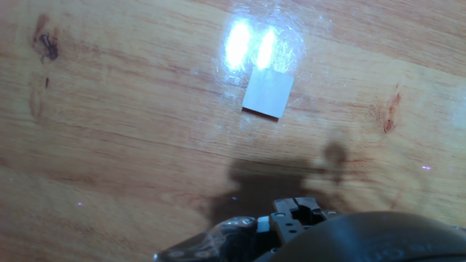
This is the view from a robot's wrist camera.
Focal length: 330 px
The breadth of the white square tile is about 0.048 metres.
